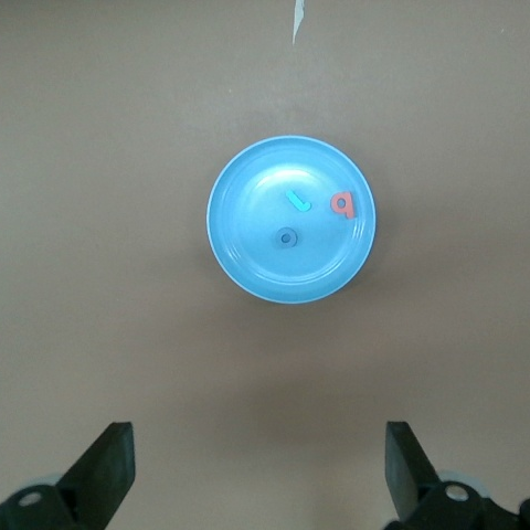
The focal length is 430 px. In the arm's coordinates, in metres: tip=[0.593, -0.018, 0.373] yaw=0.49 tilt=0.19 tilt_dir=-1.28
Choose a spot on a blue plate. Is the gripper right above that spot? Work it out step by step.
Blue plate: pixel (290, 214)
Going straight down, the gripper lands at: (291, 237)
Offset right in the image ~ -0.001 m
Offset up in the image ~ 0.026 m
Image right, in the arm's axes = (cos(yaw), sin(yaw)) = (cos(0.49), sin(0.49)) = (0.882, 0.471)
Image up, in the arm's axes = (-sin(yaw), cos(yaw)) = (-0.471, 0.882)
Move = offset right * image right + offset up * image up = -0.001 * (0.882, 0.471) + 0.026 * (-0.471, 0.882) = (-0.013, 0.022) m
Goal = tip + move = (0.593, -0.018) + (-0.013, 0.022) = (0.580, 0.004) m
Length of the move = sqrt((-0.013)**2 + 0.022**2) = 0.026 m
Lined up (within 0.02 m)? 0.026 >= 0.02, so no
